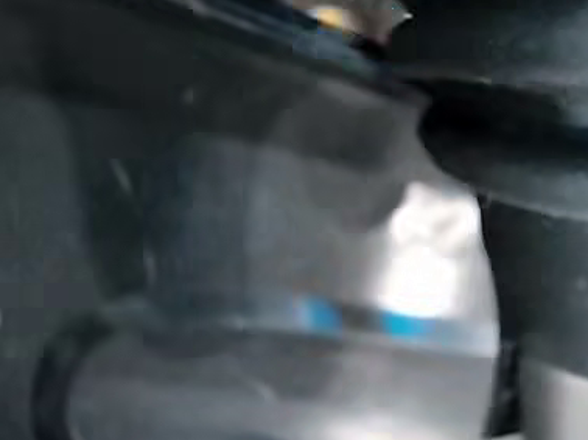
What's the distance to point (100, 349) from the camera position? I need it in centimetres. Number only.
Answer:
14.1
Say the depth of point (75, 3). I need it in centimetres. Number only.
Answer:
9.8
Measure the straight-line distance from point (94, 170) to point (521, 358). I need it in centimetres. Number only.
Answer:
11.4
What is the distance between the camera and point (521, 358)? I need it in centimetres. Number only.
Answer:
9.0
